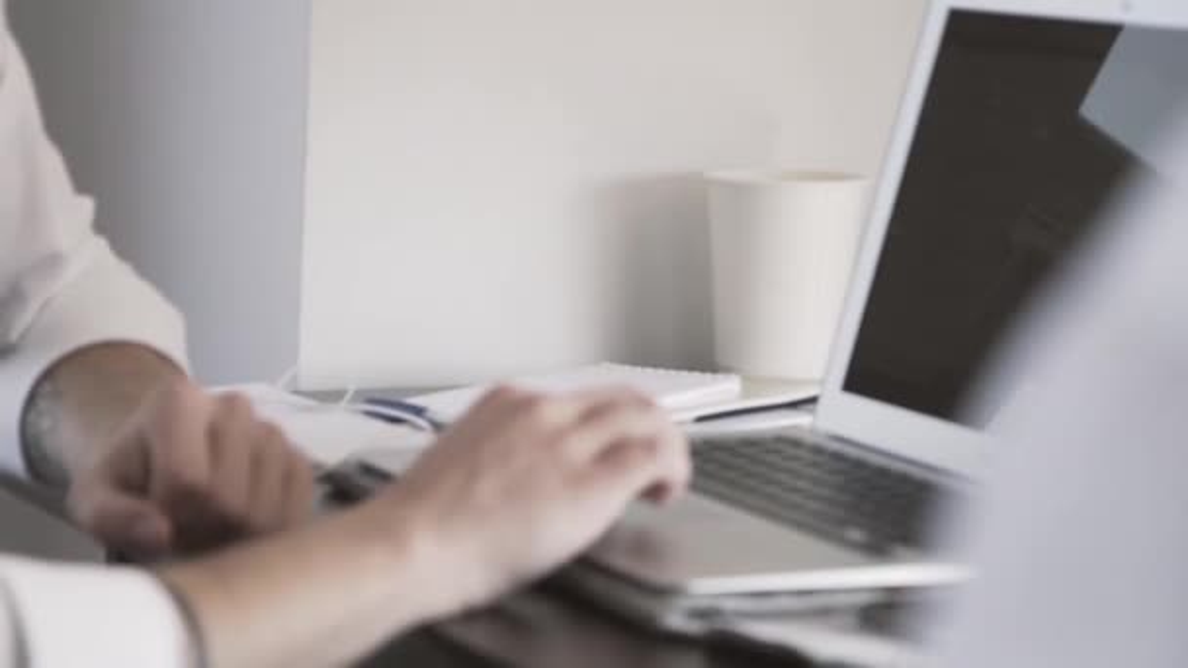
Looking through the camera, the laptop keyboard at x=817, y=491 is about 1.16 meters away.
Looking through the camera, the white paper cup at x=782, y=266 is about 1.54 meters away.
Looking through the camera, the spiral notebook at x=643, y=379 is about 1.46 meters away.
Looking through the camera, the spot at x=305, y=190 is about 1.49 meters away.
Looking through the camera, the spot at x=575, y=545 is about 1.03 meters away.
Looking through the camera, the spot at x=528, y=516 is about 1.02 meters away.
